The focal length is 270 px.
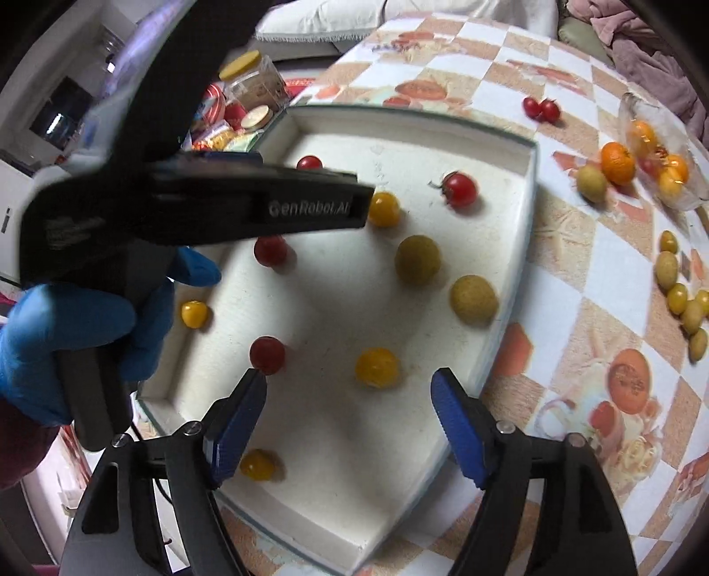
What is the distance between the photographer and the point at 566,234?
0.440ft

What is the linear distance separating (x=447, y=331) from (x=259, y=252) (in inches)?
5.01

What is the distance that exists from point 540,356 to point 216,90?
3.268ft

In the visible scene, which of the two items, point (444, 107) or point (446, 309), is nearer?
point (446, 309)

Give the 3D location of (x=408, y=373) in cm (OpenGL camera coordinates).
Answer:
(3.4, -3.9, -14.5)

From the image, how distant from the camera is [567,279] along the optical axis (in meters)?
0.129

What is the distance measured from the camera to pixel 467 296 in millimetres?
125

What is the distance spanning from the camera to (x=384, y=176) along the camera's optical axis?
0.179m

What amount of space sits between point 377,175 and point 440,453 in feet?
0.587

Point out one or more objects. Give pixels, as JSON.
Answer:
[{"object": "clear plastic container", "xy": [660, 129]}, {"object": "shallow white tray", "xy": [510, 248]}, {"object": "single mandarin", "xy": [617, 163]}]

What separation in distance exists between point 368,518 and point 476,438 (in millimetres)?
113

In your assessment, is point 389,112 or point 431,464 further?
point 389,112

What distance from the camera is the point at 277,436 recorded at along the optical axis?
15.8cm

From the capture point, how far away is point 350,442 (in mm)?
144

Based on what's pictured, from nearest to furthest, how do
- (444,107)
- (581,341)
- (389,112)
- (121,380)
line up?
(121,380), (581,341), (389,112), (444,107)

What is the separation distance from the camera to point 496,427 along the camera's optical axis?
71mm

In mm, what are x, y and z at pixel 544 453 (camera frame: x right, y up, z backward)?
(62, -47, -59)

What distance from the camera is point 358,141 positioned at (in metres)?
0.196
